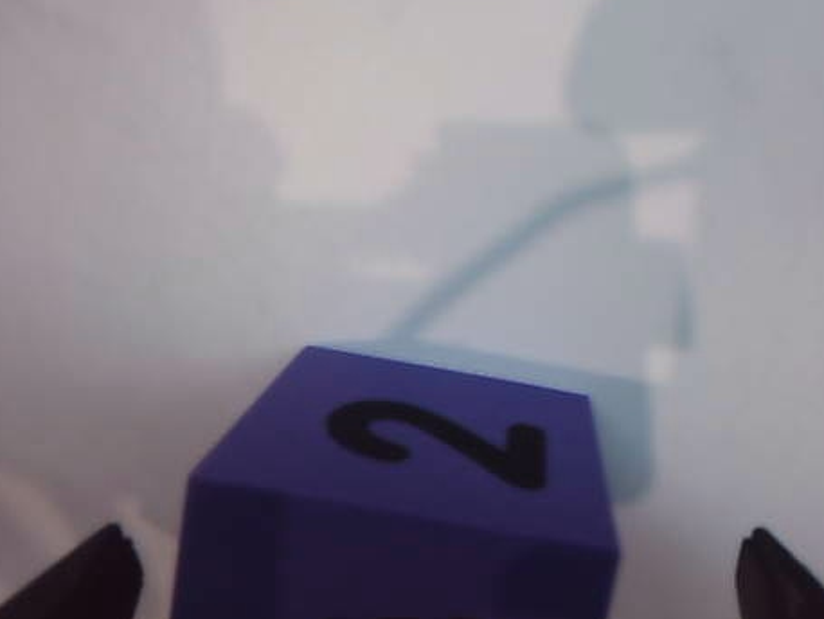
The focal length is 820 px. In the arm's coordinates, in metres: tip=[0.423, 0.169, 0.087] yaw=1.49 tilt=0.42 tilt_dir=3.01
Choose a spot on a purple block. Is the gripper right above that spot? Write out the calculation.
Purple block: at (400, 531)
Spot straight below the gripper: (439, 558)
Error right in the image ~ -0.004 m
Error up in the image ~ 0.004 m
Image right, in the arm's axes = (cos(yaw), sin(yaw)) = (cos(1.49), sin(1.49)) = (0.081, 0.997)
Image up, in the arm's axes = (-sin(yaw), cos(yaw)) = (-0.997, 0.081)
Move = error right * image right + error up * image up = -0.004 * (0.081, 0.997) + 0.004 * (-0.997, 0.081) = (-0.004, -0.004) m
Target = tip + move = (0.423, 0.169) + (-0.004, -0.004) = (0.419, 0.165) m
Length of the move = sqrt((-0.004)**2 + (-0.004)**2) = 0.006 m
Lined up (within 0.02 m)? 0.006 < 0.02, so yes
